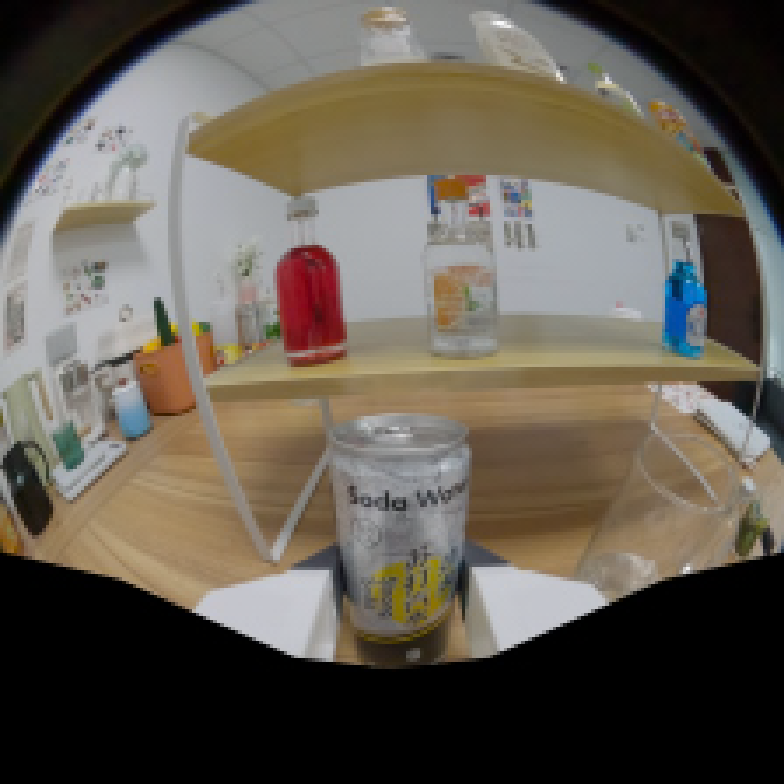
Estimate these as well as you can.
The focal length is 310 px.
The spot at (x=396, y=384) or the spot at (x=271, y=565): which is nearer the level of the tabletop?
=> spot at (x=271, y=565)
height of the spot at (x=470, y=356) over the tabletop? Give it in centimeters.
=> 16.1
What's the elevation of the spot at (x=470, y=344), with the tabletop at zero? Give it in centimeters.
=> 16.7
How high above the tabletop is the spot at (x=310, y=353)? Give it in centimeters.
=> 16.6
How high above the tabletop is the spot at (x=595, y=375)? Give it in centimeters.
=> 15.5
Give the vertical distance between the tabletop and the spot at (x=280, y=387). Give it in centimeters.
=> 15.5
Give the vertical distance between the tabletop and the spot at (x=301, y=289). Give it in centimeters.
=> 20.2
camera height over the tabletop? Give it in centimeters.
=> 20.2
